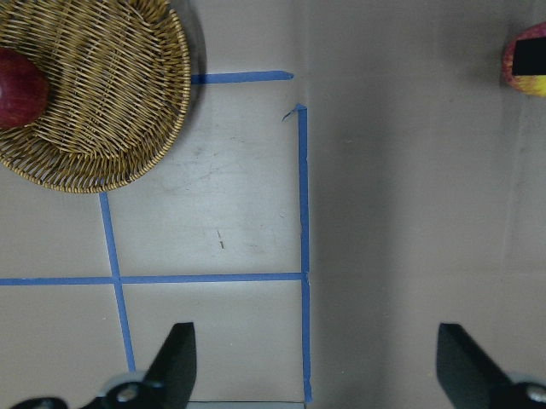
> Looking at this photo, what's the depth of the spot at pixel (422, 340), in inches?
Roughly 19.9 inches.
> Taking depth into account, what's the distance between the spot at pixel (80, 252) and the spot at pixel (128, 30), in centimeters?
Roughly 26.7 centimeters.
